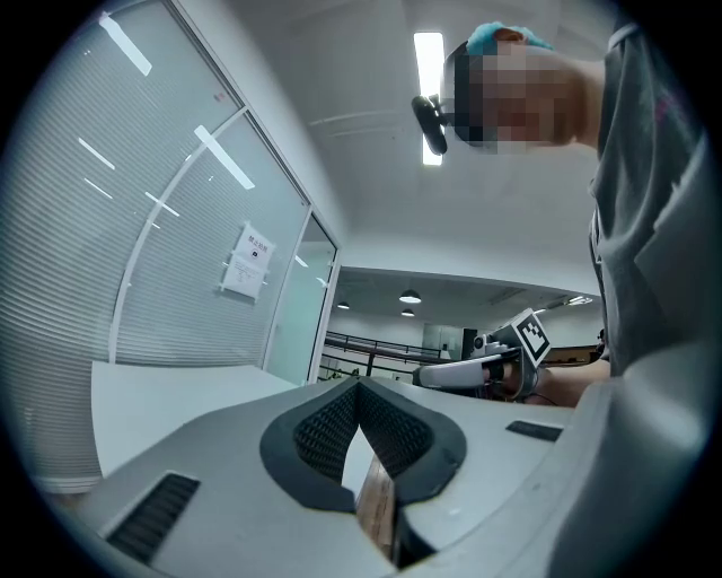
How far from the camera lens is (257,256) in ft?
3.722

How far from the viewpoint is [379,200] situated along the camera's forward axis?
2918 mm

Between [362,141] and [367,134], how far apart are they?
12.2cm

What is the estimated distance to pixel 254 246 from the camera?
3.572 feet

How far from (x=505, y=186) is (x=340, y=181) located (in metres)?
2.695

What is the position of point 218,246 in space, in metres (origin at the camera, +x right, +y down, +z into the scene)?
(-0.871, -0.254, 0.830)

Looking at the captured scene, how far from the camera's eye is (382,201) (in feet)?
9.484

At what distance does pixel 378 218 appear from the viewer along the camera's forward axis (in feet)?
9.156

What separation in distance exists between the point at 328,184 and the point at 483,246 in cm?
236.6

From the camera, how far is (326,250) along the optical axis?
2.301 meters

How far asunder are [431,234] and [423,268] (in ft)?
1.979

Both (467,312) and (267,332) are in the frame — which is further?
(467,312)

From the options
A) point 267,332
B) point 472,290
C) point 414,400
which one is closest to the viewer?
point 414,400

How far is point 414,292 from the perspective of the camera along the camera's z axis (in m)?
3.862

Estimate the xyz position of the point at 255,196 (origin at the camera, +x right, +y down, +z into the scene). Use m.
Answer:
(-0.776, -0.665, 1.026)

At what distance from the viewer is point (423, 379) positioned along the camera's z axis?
0.583ft

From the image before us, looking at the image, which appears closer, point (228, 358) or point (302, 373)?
point (228, 358)

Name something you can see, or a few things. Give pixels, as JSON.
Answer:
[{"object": "glass wall", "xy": [168, 226]}]
